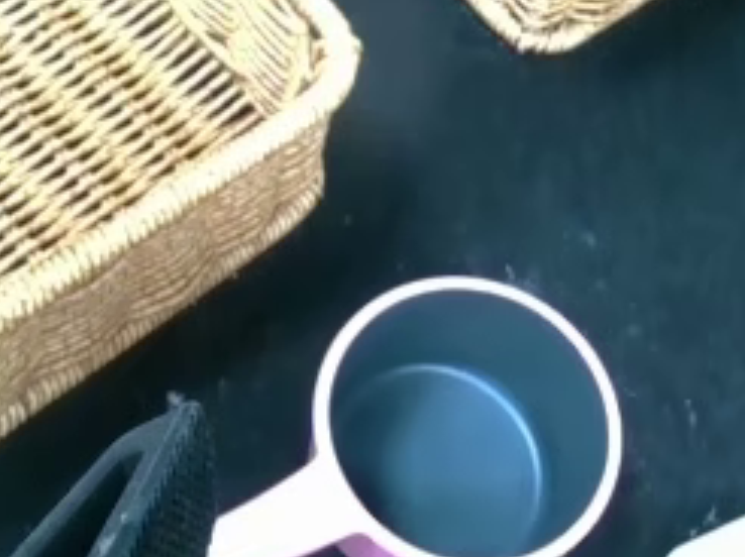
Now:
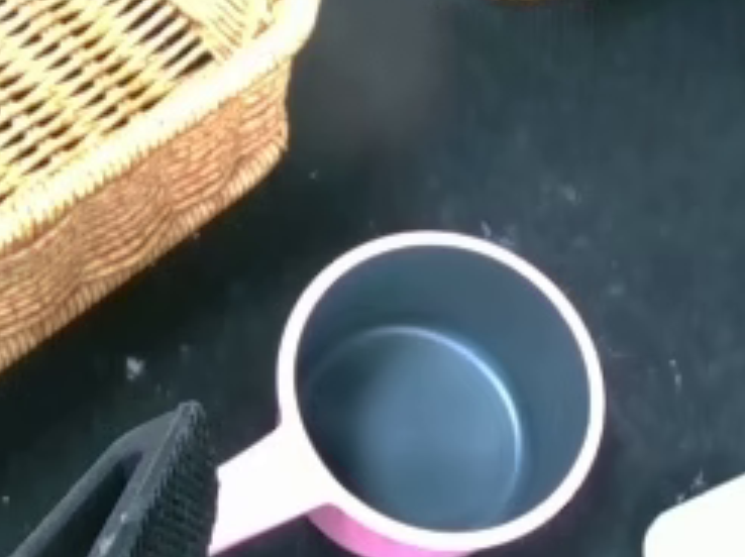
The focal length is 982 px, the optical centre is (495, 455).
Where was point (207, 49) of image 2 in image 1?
[249, 102]
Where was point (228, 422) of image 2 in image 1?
[263, 454]
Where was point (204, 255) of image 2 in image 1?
[243, 296]
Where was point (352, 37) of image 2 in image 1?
[387, 91]
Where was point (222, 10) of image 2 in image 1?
[266, 67]
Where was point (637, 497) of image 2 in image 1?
[652, 532]
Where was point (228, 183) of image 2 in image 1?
[267, 227]
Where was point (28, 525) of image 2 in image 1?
hidden
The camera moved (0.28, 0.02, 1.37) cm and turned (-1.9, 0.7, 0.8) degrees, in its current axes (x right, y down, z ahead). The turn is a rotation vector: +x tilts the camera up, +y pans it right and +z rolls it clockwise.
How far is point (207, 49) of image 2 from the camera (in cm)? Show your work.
Match in image 1: (249, 102)
Lens distortion: small
With the camera's turn undone = (249, 102) rotated by (1.9, -0.7, -0.8) degrees = (228, 67)
Parallax in x = 228 − 207 = 21 px
Pixels from centre = 228 − 495 = -267 px
Depth = (focal length × move right − pixels from centre × move ahead) / parallax = (982 × 0.28 − (-267) × 1.37) / 21 = (274.96 − (-365.79)) / 21 = 640.75 / 21 = 30.5 cm
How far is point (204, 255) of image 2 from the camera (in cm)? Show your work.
Match in image 1: (243, 296)
Lens distortion: small
With the camera's turn undone = (243, 296) rotated by (1.9, -0.7, -0.8) degrees = (226, 265)
Parallax in x = 226 − 204 = 22 px
Pixels from centre = 226 − 495 = -269 px
Depth = (focal length × move right − pixels from centre × move ahead) / parallax = (982 × 0.28 − (-269) × 1.37) / 22 = (274.96 − (-368.53)) / 22 = 643.49 / 22 = 29.2 cm
